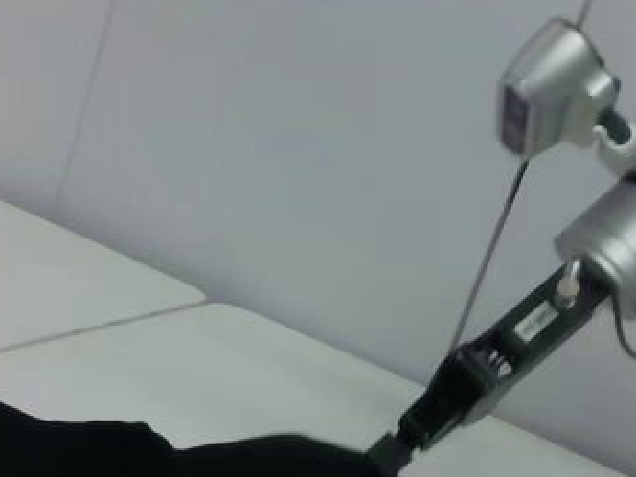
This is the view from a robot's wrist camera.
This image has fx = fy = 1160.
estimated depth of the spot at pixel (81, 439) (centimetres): 55.4
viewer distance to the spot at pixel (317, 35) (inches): 34.8
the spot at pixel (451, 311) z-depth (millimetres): 869
